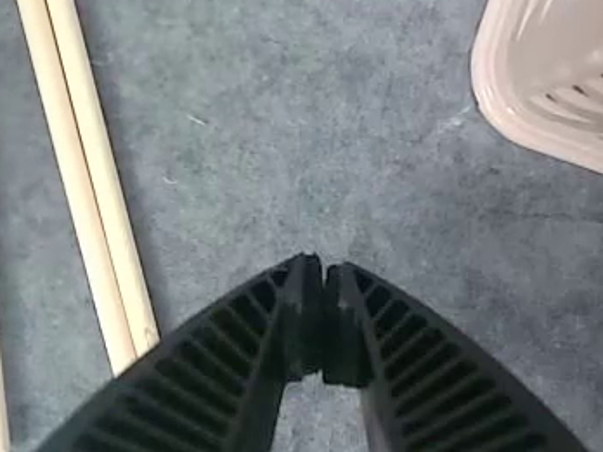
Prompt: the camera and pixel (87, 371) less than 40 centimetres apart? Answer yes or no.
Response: Yes.

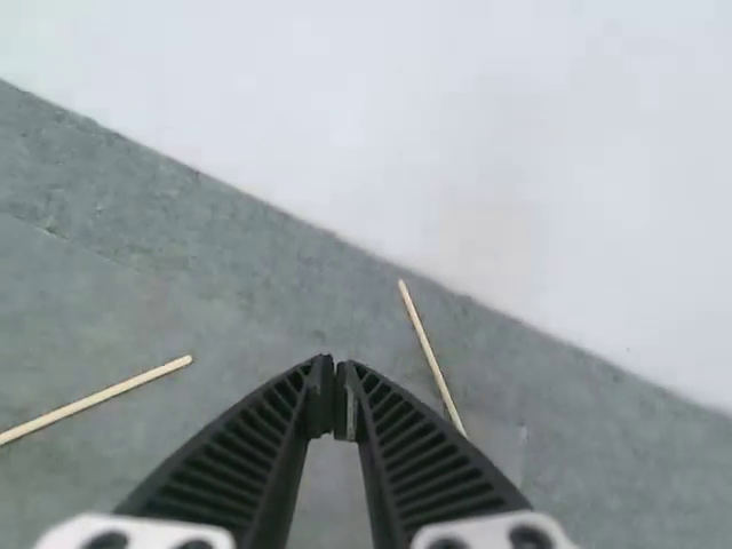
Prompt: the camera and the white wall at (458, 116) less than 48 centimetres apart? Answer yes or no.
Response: Yes.

